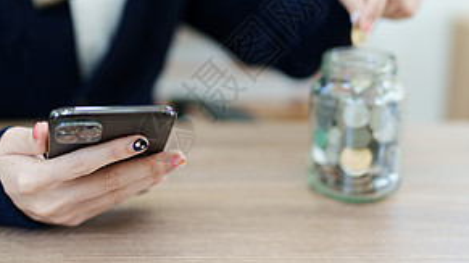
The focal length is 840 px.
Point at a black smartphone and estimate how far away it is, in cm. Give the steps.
Position in the image: (108, 126)
Edge pixels: (49, 131), (176, 118)
Apparent size = √((176 - 49)² + (131 - 118)²) = 128 px
Physical size ≈ 9.1 cm
Distance = focal length · physical size / apparent size = 840 · 9.1 / 128 = 59.7 cm
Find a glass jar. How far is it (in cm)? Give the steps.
Position in the image: (355, 125)
Edge pixels: (352, 200), (360, 49)
Apparent size = √((360 - 352)² + (200 - 49)²) = 151 px
Physical size ≈ 13.2 cm
Distance = focal length · physical size / apparent size = 840 · 13.2 / 151 = 73.4 cm
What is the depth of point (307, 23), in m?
0.927
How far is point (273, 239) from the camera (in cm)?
66.3
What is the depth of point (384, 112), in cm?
72.6
